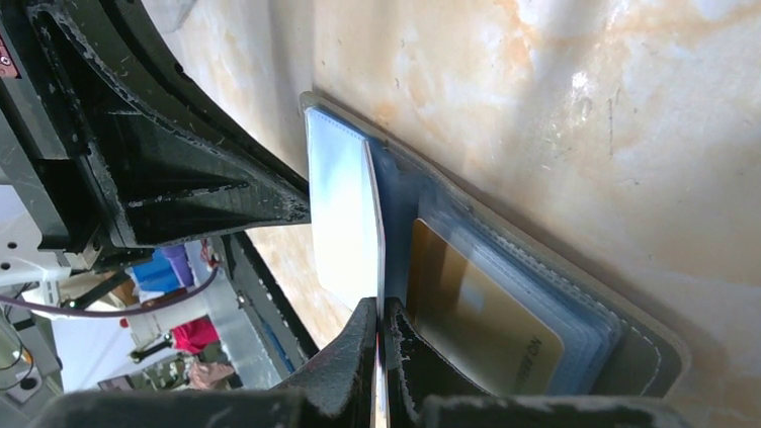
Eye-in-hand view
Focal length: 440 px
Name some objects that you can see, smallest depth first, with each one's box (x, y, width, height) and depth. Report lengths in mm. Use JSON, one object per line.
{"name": "gold card", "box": [407, 219, 157, 176], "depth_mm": 116}
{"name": "red cloth", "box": [171, 317, 48, 37], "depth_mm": 2817}

